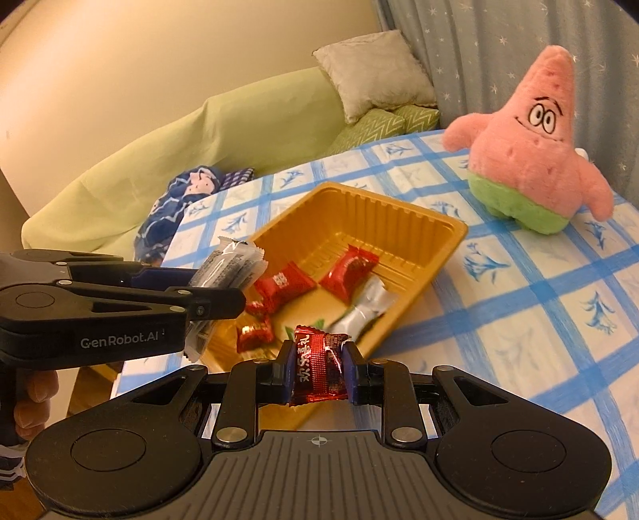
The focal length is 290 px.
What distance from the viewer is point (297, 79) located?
1.154m

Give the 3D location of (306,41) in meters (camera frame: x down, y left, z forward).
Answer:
(-1.155, 0.062, 1.132)

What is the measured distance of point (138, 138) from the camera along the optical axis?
1289 mm

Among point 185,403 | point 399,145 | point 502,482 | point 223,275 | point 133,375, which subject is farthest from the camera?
point 399,145

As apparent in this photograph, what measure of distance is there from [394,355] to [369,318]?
1.73 inches

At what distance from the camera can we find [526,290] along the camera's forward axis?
0.269m

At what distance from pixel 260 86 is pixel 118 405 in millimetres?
1459

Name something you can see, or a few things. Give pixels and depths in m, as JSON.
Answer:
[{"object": "pink star-shaped plush toy", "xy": [535, 148], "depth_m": 0.241}, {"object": "golden plastic tray", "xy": [383, 208], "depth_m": 0.343}, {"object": "red-wrapped candy", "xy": [318, 362], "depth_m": 0.132}, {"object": "silver packet", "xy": [366, 308], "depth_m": 0.291}]

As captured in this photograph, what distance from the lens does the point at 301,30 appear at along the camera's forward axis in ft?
3.599

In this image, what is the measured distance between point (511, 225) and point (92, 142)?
1986mm

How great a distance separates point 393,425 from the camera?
0.061 metres

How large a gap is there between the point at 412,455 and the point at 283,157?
1.417 meters

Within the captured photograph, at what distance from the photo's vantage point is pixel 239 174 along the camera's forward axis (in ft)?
4.156

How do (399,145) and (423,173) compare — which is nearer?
(423,173)

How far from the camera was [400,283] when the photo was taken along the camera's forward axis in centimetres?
33.1

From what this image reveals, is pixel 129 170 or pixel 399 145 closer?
pixel 399 145

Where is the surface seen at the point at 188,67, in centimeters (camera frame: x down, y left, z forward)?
(-106.1, 66.0, 113.3)

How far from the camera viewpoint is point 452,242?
0.269 m
